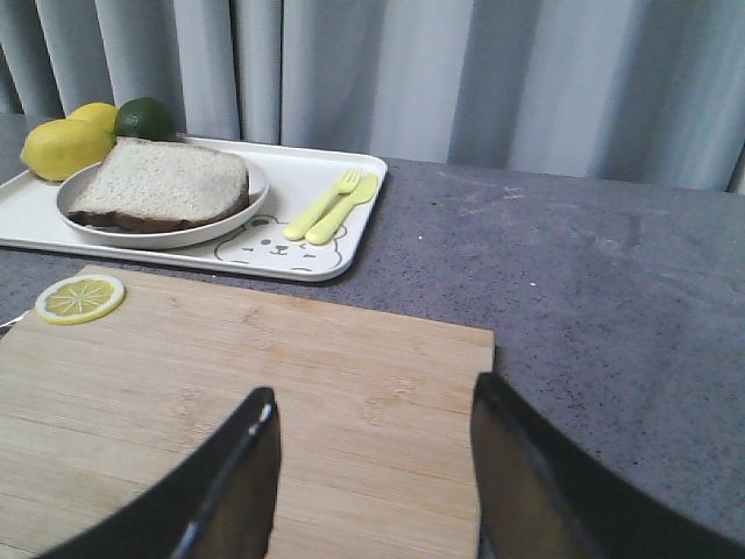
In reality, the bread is 139 millimetres wide.
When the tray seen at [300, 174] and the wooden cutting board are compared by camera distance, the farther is the tray.
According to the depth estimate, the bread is 513 millimetres from the camera.
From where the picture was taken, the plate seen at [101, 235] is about 482 millimetres away.
